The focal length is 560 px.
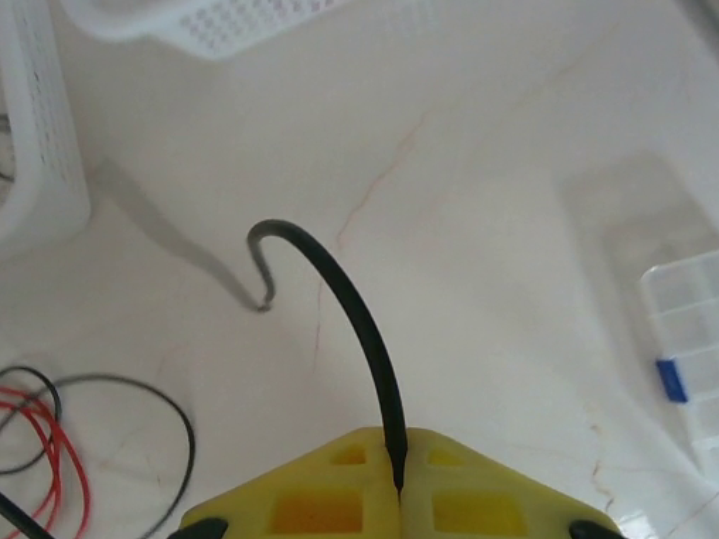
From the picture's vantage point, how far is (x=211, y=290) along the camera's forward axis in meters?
0.376

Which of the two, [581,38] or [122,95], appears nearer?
[581,38]

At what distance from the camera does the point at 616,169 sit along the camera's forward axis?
339mm

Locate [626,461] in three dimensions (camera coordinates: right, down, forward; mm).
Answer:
(154, 111, 313)

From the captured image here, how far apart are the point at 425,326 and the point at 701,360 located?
0.161 m

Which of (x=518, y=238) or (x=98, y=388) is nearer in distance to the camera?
(x=518, y=238)

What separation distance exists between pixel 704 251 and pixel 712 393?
3.31 inches

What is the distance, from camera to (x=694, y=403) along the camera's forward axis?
306 millimetres

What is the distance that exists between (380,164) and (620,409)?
0.212m

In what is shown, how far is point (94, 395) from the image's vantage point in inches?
14.95

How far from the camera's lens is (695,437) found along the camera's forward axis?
306mm

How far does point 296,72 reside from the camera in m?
0.389

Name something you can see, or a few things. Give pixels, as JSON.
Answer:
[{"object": "black cable", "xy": [353, 313]}]

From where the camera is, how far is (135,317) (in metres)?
0.383

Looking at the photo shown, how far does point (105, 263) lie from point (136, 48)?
0.161 m

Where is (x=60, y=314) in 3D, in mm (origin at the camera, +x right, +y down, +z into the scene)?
(-206, 31, 394)

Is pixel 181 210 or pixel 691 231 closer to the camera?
pixel 691 231

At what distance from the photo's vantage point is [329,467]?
0.078 meters
